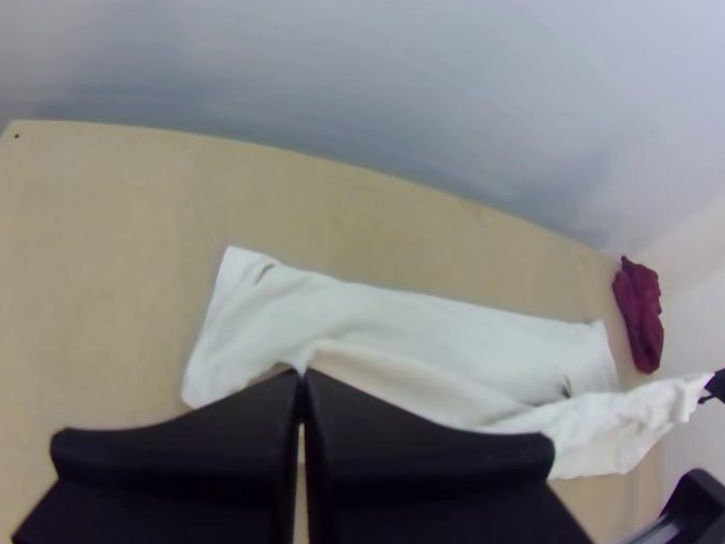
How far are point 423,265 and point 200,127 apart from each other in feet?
1.192

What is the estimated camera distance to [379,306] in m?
0.349

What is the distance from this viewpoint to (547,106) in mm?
495

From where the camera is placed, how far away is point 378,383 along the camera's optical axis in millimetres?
313

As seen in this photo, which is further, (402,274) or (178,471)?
(402,274)

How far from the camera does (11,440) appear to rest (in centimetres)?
15.1

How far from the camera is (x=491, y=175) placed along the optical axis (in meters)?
0.636

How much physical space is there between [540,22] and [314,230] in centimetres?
41.2

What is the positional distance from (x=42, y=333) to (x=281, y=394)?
255mm

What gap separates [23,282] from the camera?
0.203 meters

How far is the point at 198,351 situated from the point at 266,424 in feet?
0.733

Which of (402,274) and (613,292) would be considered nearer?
(402,274)

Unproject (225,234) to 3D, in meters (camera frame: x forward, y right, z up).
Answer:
(0.310, -0.122, 0.034)

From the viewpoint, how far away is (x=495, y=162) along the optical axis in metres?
0.606

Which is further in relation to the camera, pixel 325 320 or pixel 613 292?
pixel 613 292

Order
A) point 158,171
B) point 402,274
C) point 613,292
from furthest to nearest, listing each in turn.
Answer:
point 613,292 → point 402,274 → point 158,171

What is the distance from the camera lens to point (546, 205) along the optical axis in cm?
73.2

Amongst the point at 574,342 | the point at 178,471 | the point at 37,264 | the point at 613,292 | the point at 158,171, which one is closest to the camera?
the point at 178,471

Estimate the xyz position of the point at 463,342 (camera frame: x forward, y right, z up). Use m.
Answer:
(0.384, 0.111, -0.074)

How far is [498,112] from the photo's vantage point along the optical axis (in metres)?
0.507

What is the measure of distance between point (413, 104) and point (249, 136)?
24.4 cm

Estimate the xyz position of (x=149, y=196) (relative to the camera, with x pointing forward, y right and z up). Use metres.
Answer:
(0.290, -0.192, 0.072)

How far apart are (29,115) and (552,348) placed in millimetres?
834
